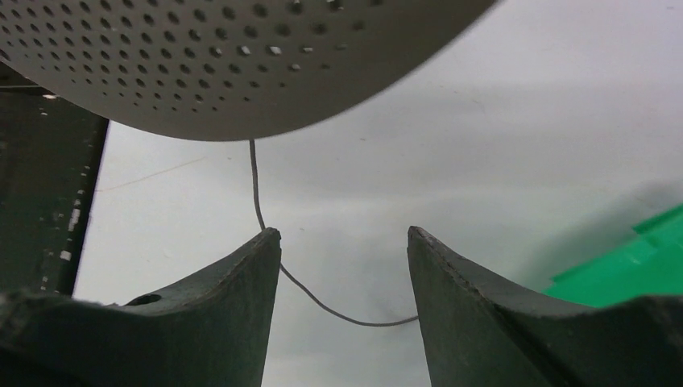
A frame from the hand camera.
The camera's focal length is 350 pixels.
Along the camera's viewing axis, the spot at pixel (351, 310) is 9 in out.
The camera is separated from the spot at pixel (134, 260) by 8 in.
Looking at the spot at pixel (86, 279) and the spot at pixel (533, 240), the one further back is the spot at pixel (533, 240).
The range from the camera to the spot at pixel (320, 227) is 9 in.
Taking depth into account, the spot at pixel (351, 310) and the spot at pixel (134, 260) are 6 in apart.
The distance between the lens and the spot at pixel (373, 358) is 8 in.
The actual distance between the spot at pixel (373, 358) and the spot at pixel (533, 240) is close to 6 in.
